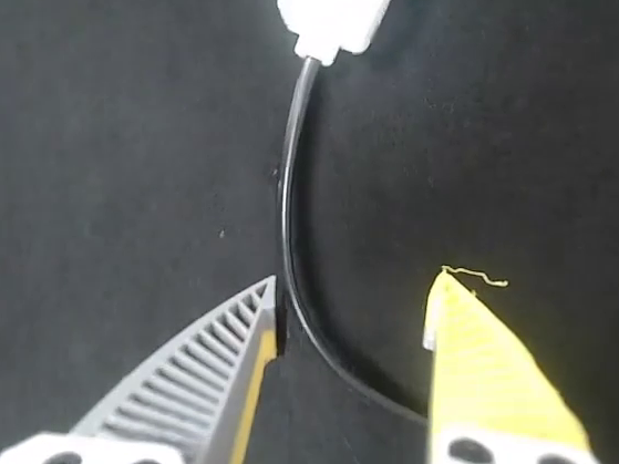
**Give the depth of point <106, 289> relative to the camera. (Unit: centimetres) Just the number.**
16.1

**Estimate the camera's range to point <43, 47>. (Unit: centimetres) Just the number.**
16.3

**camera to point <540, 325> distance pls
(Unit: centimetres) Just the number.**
15.3

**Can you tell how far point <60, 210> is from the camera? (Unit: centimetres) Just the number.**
16.2

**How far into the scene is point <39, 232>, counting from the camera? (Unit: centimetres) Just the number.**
16.3

